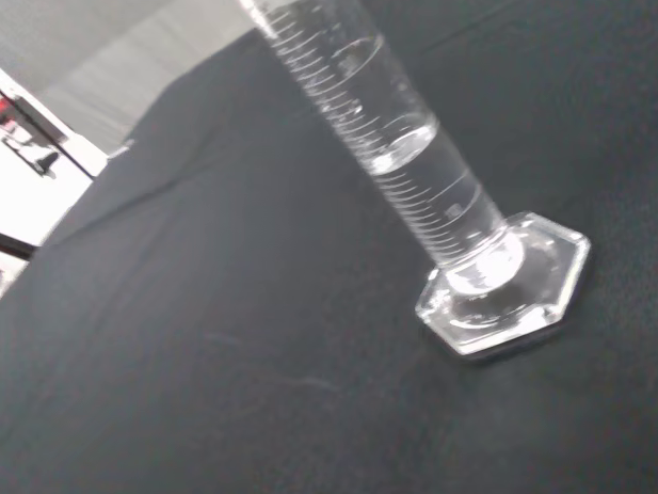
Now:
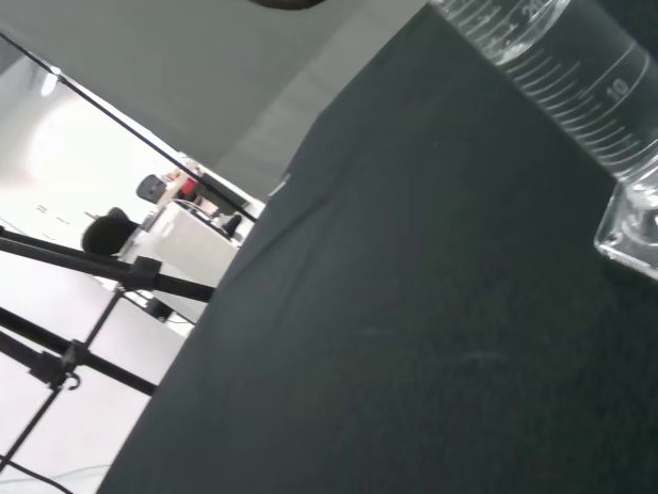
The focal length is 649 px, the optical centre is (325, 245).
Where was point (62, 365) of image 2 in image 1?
out of view
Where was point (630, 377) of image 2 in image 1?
[428, 424]
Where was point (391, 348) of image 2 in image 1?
[235, 358]
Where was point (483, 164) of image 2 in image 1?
[334, 199]
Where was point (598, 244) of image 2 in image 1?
[418, 310]
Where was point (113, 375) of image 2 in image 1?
out of view
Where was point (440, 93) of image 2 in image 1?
[301, 109]
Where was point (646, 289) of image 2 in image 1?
[449, 355]
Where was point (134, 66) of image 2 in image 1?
out of view
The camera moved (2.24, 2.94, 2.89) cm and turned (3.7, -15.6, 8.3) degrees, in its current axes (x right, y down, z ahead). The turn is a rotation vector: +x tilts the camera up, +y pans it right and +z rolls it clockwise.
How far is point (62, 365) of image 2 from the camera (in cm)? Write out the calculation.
In image 1: out of view, so can't triangulate
Estimated depth ≈ 80.2 cm
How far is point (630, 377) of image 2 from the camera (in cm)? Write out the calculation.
In image 1: (428, 424)
Lens distortion: small
With the camera's turn undone = (428, 424) rotated by (-3.7, 15.6, -8.3) degrees = (658, 457)
Shift in y = 457 - 377 = 80 px
Pixels from centre = 457 - 245 = 212 px
Depth = (focal length × move down - pixels from centre × move ahead) / shift = (649 × 2.94 - 212 × 2.89) / 80 = (1908.06 - 612.68) / 80 = 1295.38 / 80 = 16.2 cm
